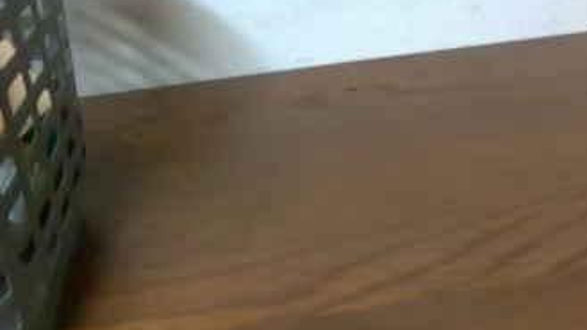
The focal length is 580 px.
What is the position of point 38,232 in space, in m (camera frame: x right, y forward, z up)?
(-0.128, 0.295, -0.034)

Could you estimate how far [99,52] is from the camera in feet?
1.967

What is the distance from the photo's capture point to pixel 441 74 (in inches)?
23.39

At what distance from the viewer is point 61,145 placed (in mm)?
352

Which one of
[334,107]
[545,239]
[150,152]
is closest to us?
[545,239]

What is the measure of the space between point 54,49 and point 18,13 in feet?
0.208

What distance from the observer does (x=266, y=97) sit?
57.8 centimetres

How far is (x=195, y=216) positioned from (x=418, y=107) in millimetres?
235

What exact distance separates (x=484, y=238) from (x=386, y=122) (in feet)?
0.557

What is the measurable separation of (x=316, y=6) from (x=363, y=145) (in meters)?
0.198

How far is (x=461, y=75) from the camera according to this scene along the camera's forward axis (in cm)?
58.6

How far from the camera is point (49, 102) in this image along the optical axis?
0.335 m

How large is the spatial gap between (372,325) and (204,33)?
1.271ft

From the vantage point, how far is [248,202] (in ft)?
1.412

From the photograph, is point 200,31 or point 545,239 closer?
point 545,239

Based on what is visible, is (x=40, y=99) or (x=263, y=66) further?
(x=263, y=66)

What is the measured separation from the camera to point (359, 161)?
1.519 feet

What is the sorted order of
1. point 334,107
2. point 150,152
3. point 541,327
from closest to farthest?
1. point 541,327
2. point 150,152
3. point 334,107

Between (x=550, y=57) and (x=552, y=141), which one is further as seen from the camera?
(x=550, y=57)

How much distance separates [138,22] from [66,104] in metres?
0.239

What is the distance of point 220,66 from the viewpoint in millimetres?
625

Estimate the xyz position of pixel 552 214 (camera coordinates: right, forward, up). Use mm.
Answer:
(175, 387, -33)

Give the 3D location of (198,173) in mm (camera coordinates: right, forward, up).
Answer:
(-75, 467, -7)
